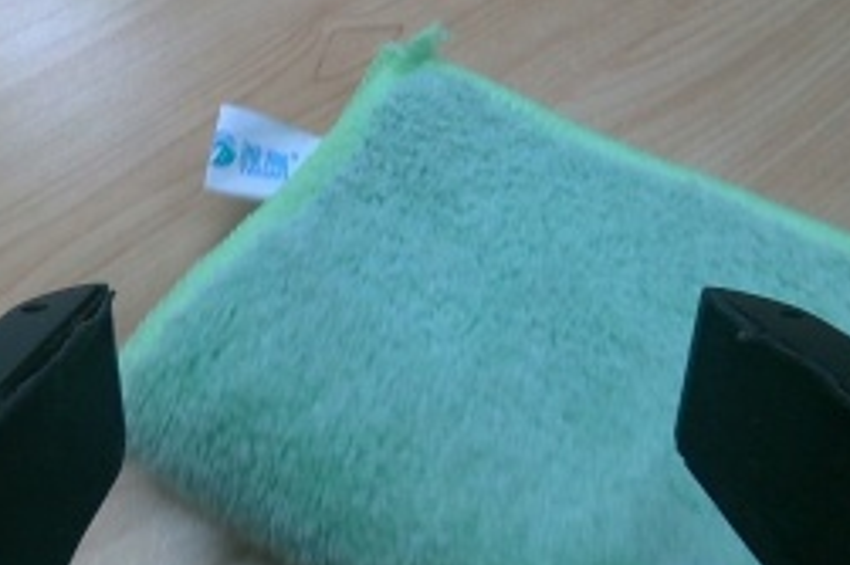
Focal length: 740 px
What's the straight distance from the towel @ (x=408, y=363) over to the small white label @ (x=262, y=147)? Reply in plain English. Somewhere around 2.5 inches.
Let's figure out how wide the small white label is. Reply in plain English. Probably around 0.8 inches.
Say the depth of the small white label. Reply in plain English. Maybe 6.9 inches.
